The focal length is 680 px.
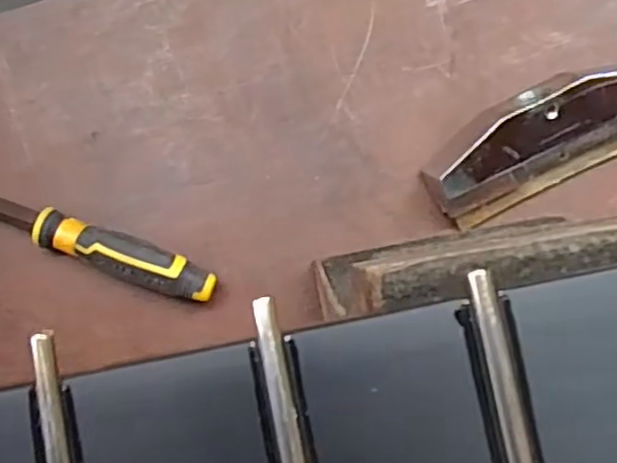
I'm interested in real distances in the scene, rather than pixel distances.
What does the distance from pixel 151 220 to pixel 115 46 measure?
0.052 m

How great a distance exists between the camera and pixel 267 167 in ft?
0.623

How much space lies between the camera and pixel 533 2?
19.6 cm

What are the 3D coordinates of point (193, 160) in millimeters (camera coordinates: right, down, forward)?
(-32, -20, 189)

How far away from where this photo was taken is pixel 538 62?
7.70 inches

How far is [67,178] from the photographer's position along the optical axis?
0.183 m

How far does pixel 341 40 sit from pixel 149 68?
0.054 meters

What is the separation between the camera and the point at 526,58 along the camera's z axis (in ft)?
0.641

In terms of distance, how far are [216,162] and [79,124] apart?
4.1cm

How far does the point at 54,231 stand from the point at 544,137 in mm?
129

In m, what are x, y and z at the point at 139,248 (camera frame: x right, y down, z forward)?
(-0.044, 0.005, 0.174)

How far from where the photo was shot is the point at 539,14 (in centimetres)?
19.6

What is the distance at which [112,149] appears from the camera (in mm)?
186

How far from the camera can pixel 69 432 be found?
77 mm

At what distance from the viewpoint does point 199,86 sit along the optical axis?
7.44 inches

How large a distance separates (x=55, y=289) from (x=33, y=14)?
0.080 m

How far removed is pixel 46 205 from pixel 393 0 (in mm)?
112

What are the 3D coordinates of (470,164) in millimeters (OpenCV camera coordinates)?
(40, -17, 179)
